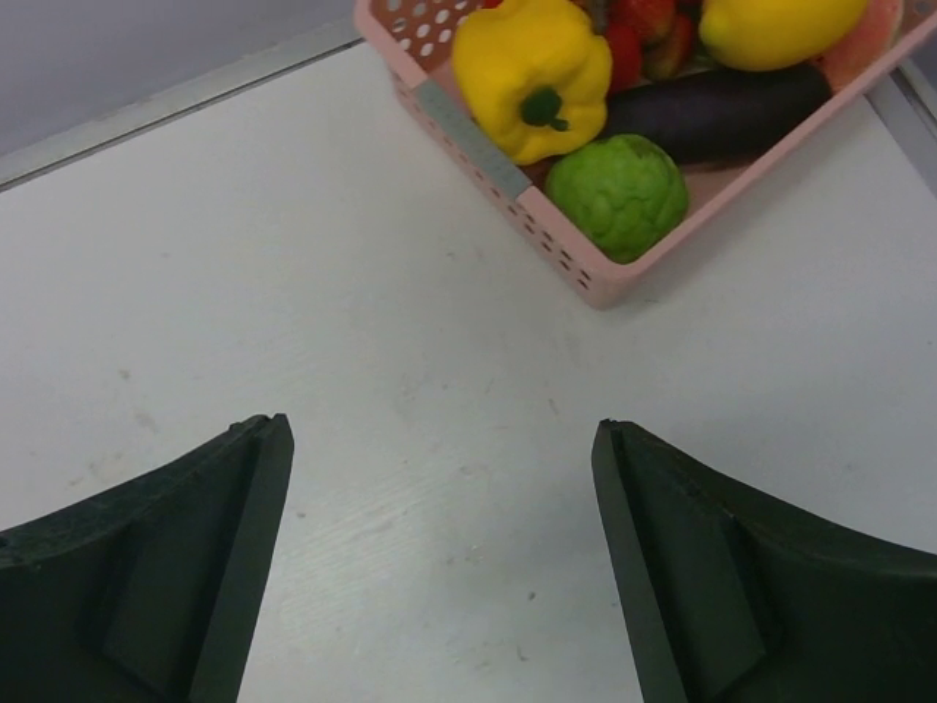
1. After the wrist spins the camera half a turn around its viewing axis, where would the lemon be relative to the yellow pepper at [532, 59]: left or right?
Left
2. If I crop the image to keep only what lies left of the gripper, will the lemon still be in the crop?
No
